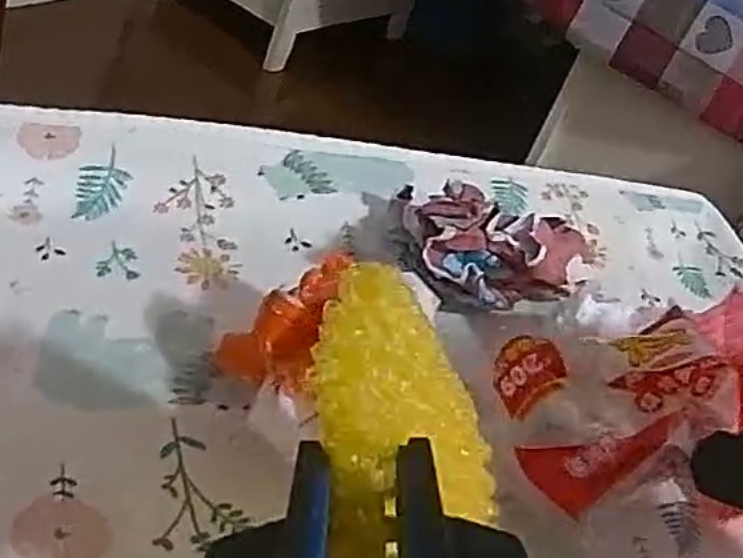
Q: Roughly where is the orange-printed wrapper relative to the camera, in cm? Use x right, y down, z forward for the axes and give x, y, z.
A: (-2.1, 1.6, 20.8)
